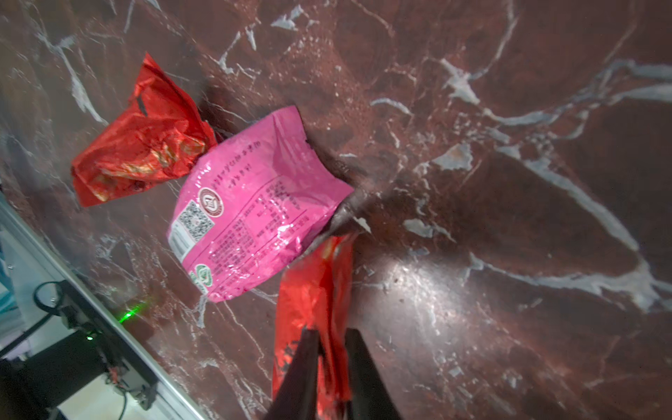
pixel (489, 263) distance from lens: 0.100 m
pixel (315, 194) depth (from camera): 0.106 m
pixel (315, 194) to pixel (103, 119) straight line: 0.203 m
